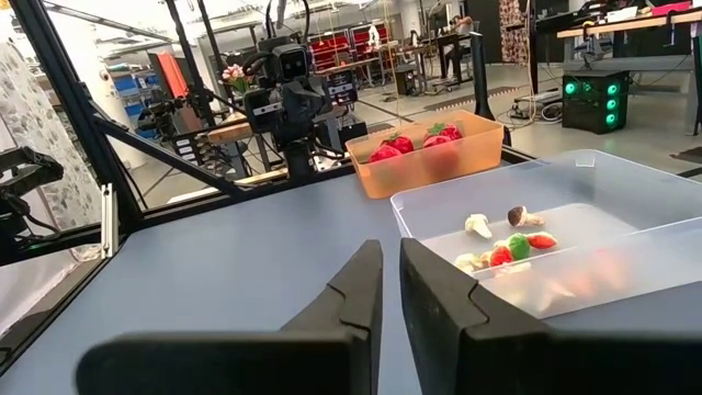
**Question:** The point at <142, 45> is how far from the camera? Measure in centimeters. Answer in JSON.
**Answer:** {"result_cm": 348.0}

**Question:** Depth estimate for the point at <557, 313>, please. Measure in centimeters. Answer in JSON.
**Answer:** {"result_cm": 28.8}

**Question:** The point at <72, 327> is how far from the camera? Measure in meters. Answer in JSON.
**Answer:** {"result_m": 0.418}

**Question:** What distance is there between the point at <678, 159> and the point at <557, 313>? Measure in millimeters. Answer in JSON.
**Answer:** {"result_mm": 2549}

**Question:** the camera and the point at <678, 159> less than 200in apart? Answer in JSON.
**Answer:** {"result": true}

